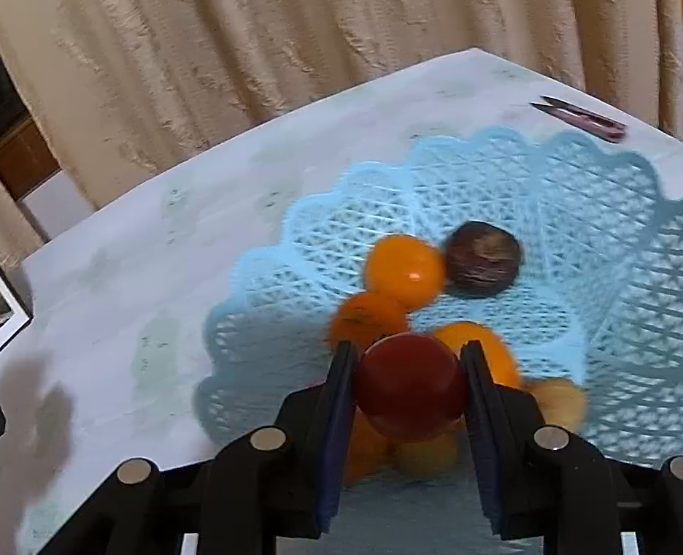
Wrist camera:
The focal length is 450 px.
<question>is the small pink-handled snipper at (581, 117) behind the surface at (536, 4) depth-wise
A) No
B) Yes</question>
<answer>A</answer>
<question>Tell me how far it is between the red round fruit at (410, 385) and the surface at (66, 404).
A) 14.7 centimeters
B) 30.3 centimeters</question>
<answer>B</answer>
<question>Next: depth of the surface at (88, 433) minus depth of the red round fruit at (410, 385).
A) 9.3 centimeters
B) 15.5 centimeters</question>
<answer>B</answer>
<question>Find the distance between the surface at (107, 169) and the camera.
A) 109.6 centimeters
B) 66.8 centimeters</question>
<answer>B</answer>
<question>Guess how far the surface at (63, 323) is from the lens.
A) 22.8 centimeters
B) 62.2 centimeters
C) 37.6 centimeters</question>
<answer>C</answer>
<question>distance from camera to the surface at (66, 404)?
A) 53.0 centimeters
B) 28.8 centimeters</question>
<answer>B</answer>
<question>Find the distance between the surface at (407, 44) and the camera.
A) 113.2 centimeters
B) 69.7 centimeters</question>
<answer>B</answer>
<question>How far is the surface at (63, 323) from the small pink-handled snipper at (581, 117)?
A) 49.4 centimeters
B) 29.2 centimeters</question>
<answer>A</answer>
